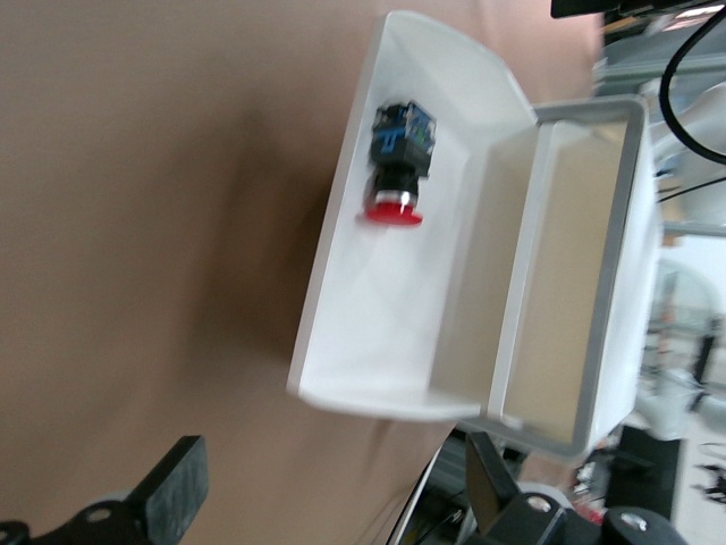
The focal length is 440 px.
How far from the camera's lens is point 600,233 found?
1.088 ft

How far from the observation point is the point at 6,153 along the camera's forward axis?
254 mm

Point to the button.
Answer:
(396, 159)

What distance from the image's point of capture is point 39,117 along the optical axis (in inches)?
10.41

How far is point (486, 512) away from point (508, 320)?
24.0cm

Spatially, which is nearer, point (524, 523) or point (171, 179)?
point (524, 523)

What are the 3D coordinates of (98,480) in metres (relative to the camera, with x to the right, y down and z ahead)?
(-0.198, 0.150, 0.321)

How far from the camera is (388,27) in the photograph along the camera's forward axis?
281 millimetres

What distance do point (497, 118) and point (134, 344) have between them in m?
0.347

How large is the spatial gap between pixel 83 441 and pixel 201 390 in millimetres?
95

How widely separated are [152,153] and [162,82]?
0.053m

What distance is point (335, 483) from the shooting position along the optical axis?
56.8 centimetres

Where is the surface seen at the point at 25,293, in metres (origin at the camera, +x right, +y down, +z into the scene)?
(-0.211, 0.010, 0.270)

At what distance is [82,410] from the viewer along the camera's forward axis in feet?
1.003

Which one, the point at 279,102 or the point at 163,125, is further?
the point at 279,102

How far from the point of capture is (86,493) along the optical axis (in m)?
0.315

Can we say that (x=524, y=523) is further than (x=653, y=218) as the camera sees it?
No

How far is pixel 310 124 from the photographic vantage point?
449 mm

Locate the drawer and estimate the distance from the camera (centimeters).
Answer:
[374, 329], 33.3 centimeters
